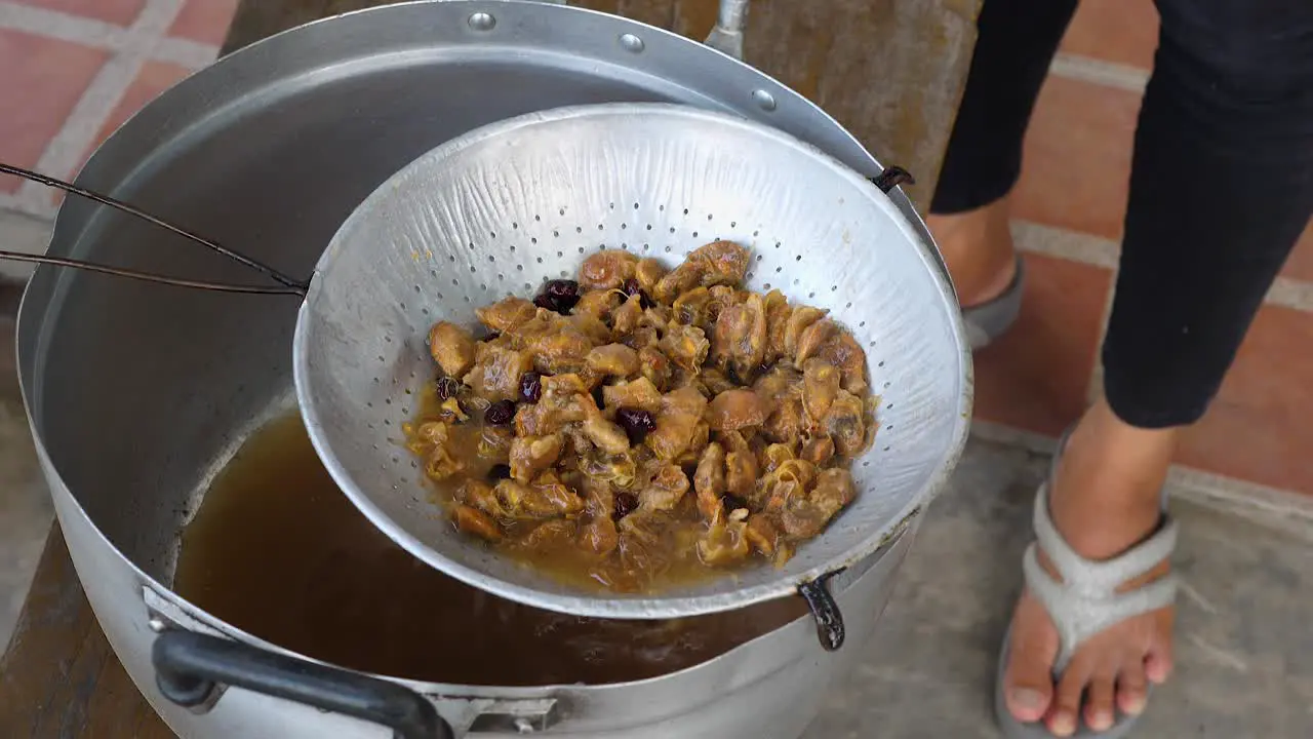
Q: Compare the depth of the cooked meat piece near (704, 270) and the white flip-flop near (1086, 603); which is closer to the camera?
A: The cooked meat piece.
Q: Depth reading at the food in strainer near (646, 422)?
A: 34.5 inches.
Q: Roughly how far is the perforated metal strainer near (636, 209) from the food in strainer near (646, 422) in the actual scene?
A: 5.3 inches.
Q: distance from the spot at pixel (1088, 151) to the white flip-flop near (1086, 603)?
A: 17.9 inches.
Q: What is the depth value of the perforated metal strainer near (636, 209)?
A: 37.8 inches.
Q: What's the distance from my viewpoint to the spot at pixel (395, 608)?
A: 36.7 inches.
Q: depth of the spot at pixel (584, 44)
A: 38.4 inches.
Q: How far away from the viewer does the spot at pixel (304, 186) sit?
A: 40.0 inches.
